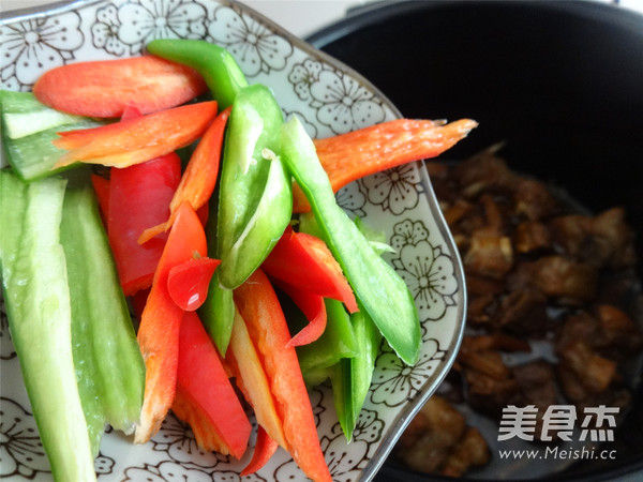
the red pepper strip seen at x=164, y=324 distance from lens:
23 cm
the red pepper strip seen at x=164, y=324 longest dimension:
6 cm
